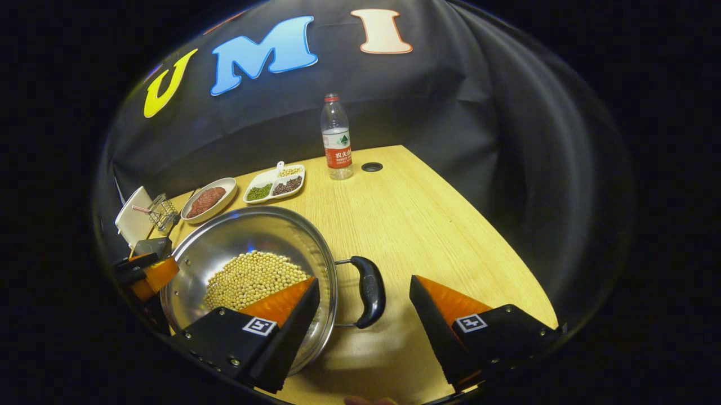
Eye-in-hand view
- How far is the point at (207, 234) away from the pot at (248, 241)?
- They're about 7.7 cm apart.
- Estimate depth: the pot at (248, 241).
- Close to 24.0 cm.
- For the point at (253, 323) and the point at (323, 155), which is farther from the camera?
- The point at (323, 155) is further.
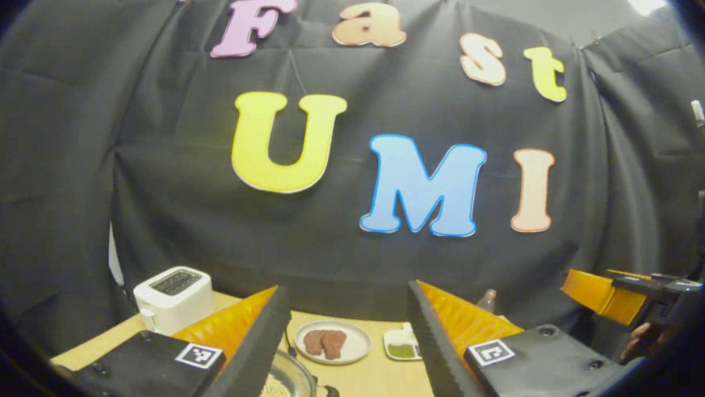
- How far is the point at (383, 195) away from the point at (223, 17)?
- They're about 100.3 cm apart.
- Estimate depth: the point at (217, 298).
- Close to 73.6 cm.
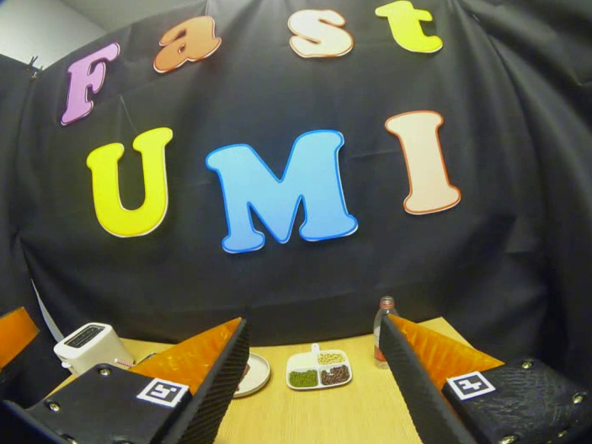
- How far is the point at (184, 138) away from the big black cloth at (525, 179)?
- They're about 99.7 cm apart.
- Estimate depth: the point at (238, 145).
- Close to 66.7 cm.
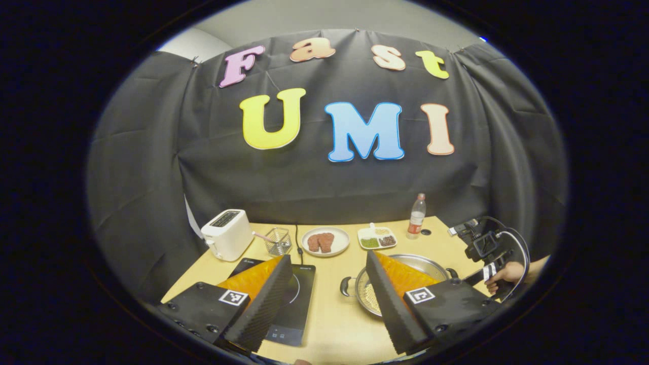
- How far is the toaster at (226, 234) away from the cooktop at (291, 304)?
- They're about 36.4 cm apart.
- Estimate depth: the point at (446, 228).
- Close to 62.4 cm.
